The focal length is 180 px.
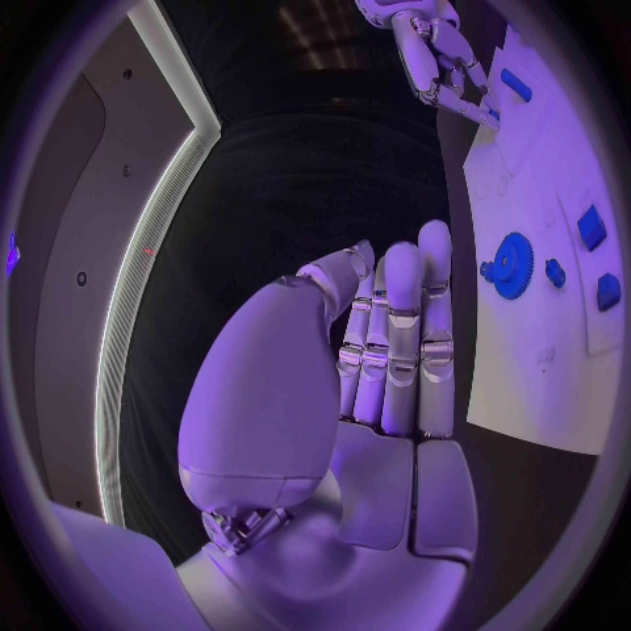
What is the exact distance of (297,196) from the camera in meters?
0.741

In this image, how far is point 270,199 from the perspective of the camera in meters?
0.767

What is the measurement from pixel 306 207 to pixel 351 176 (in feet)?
0.787

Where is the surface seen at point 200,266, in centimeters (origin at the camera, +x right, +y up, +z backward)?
(-59.6, 20.6, -77.7)

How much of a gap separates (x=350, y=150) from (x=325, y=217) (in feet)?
1.205

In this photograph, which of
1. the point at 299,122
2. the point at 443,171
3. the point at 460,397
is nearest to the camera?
the point at 460,397

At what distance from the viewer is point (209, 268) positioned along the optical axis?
0.761 m

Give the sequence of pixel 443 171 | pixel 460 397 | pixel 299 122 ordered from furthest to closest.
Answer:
1. pixel 299 122
2. pixel 443 171
3. pixel 460 397

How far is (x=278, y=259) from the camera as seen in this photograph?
27.50 inches

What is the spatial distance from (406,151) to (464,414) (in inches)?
37.48

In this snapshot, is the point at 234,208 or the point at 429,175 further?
the point at 234,208

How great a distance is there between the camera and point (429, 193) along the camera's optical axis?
0.630 m

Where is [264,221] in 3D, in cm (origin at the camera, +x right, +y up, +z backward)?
(-24.0, 34.7, -74.7)

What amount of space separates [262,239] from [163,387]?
0.812 meters

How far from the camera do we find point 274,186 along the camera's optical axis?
0.780 m

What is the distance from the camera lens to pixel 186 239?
84.3cm

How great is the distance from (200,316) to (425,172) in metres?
1.191

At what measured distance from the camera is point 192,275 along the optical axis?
0.779m

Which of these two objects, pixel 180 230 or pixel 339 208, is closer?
pixel 339 208

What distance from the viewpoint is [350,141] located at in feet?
2.460

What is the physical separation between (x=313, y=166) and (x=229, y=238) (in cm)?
49.9

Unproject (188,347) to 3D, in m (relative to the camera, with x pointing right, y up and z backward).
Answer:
(-0.615, -0.118, -0.714)

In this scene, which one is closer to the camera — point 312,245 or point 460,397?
point 460,397
